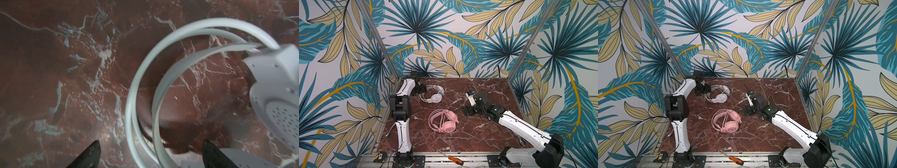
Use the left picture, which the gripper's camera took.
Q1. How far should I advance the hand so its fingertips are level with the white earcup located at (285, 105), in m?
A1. 0.04 meters.

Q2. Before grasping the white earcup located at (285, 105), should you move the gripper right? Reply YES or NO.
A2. YES.

